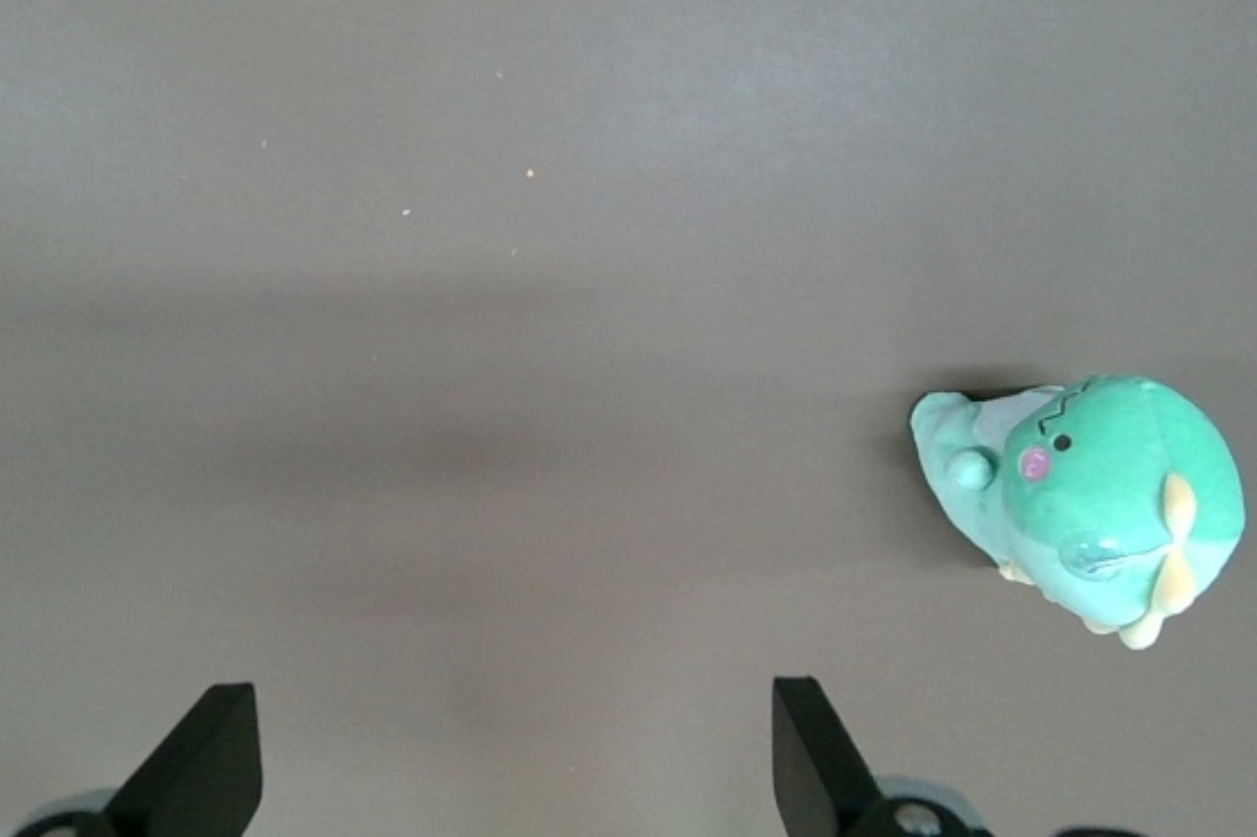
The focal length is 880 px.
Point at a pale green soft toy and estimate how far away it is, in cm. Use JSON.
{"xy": [1097, 486], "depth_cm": 40.4}
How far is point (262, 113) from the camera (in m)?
0.543
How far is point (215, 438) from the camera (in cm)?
59.4
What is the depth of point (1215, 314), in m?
0.545
